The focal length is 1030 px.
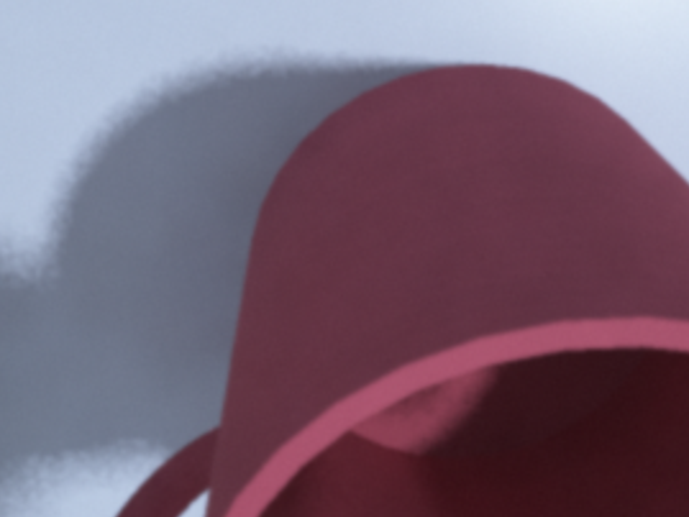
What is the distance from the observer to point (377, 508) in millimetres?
202

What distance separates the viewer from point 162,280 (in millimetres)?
213

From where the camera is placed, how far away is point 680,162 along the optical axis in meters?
0.206

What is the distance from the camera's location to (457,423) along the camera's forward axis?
22.3cm
